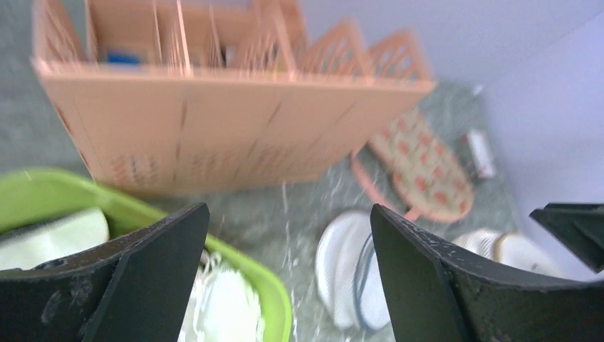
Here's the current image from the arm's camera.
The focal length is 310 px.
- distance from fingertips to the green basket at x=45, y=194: 34 cm
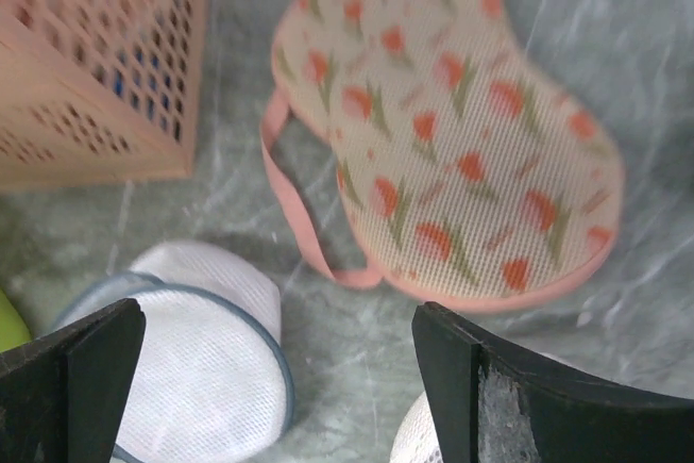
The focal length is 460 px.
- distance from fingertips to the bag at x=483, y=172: 23 cm
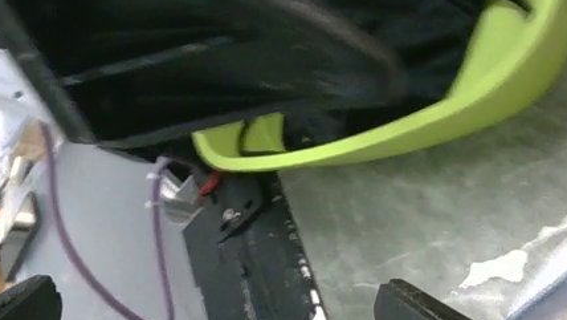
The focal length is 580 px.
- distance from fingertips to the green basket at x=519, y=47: 20 cm
